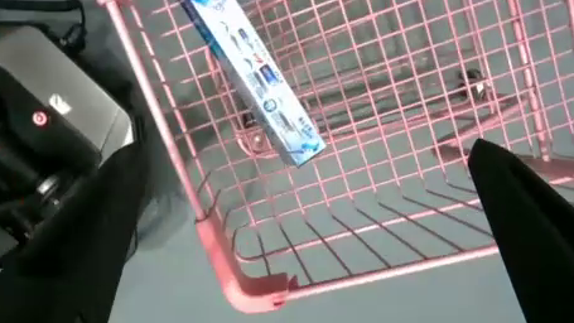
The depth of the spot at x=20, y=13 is 36.9in.
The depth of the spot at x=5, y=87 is 29.8in.
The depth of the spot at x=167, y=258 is 42.1in.
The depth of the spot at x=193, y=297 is 43.3in.
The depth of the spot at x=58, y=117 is 30.0in.
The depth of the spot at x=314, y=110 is 39.3in.
